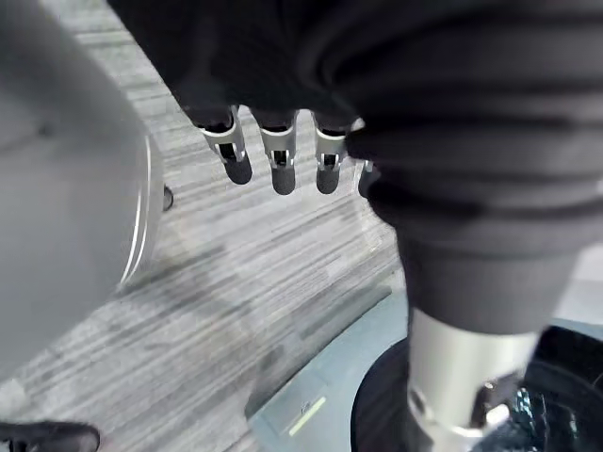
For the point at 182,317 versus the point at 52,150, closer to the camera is the point at 52,150.
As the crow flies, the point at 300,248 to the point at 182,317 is 12.3 inches.
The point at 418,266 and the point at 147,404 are 27.1 inches apart.
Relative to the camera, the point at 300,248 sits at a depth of 28.9 inches.
